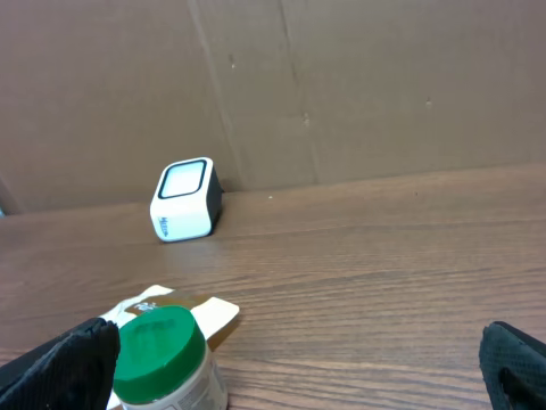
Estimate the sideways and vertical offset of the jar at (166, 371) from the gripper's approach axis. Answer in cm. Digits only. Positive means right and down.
[-8.9, 12.3]
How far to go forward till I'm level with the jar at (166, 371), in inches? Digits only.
3.8
